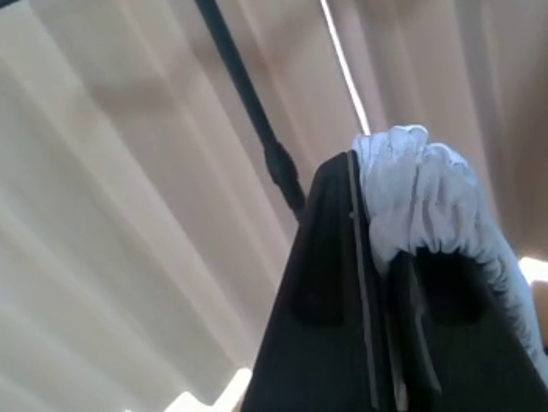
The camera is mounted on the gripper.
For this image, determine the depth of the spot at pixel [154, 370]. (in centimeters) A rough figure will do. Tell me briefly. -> The spot at pixel [154, 370] lies at roughly 134 centimeters from the camera.
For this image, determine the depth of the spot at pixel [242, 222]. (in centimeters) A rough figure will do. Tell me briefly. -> The spot at pixel [242, 222] lies at roughly 108 centimeters from the camera.
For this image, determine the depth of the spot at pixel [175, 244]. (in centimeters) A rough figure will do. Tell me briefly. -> The spot at pixel [175, 244] lies at roughly 108 centimeters from the camera.
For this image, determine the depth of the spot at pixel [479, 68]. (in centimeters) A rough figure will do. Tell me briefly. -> The spot at pixel [479, 68] lies at roughly 89 centimeters from the camera.
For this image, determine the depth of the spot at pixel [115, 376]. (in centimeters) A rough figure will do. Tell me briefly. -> The spot at pixel [115, 376] lies at roughly 134 centimeters from the camera.
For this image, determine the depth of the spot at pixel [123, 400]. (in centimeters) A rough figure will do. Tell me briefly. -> The spot at pixel [123, 400] lies at roughly 141 centimeters from the camera.
